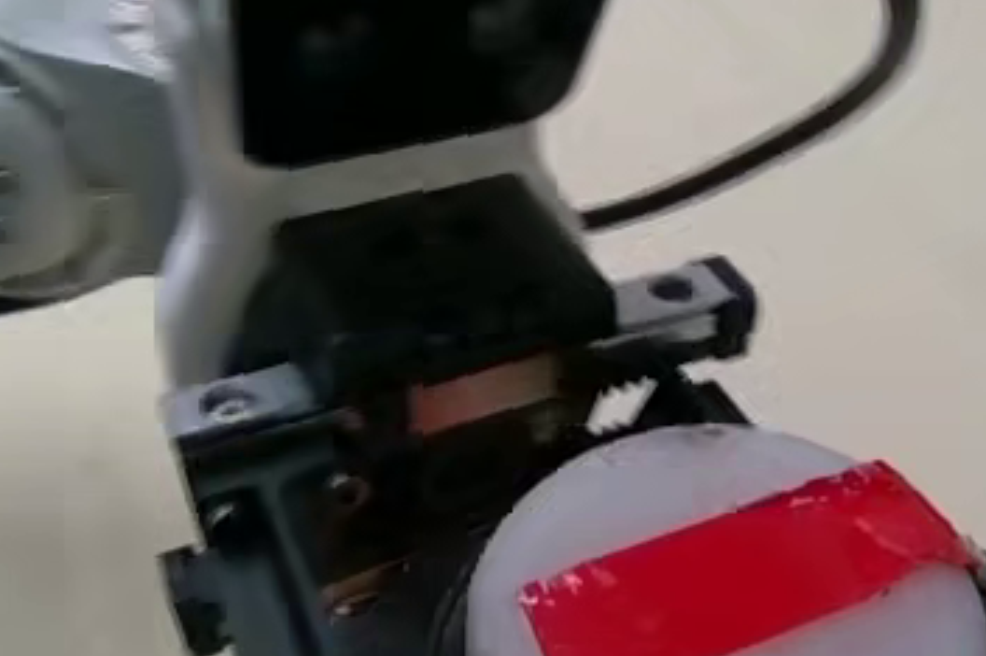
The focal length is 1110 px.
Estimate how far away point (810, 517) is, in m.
0.082
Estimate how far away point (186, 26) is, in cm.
12.5
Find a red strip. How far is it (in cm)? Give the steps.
Position in the image: (724, 612)
Edges: (543, 650), (933, 509)
Size in the image = sqrt((933 - 543)**2 + (650 - 509)**2) = 415 px
Physical size ~ 3.1 cm
Distance = focal length * physical size / size in the image = 1110 * 3.1 / 415 = 8.3 cm
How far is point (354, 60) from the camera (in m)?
0.126
